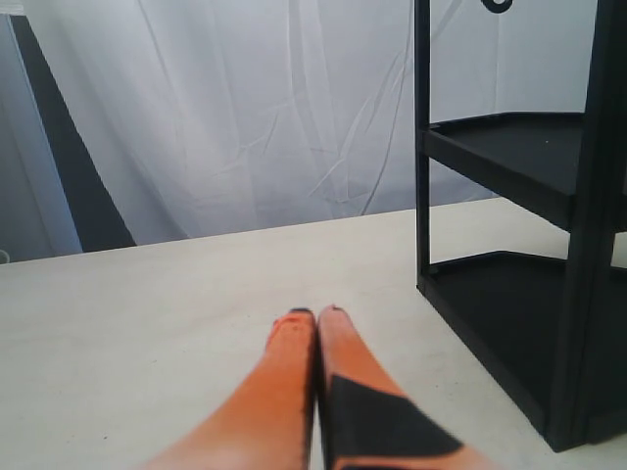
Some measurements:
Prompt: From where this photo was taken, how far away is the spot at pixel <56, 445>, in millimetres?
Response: approximately 380 mm

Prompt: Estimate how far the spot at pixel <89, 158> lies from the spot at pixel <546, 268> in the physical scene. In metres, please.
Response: approximately 0.692 m

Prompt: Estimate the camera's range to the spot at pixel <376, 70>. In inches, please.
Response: approximately 30.2 in

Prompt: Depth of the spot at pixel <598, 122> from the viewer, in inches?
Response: approximately 9.1 in

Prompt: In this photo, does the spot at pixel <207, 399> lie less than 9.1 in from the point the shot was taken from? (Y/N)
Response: N

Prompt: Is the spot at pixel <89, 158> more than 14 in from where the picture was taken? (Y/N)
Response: Y

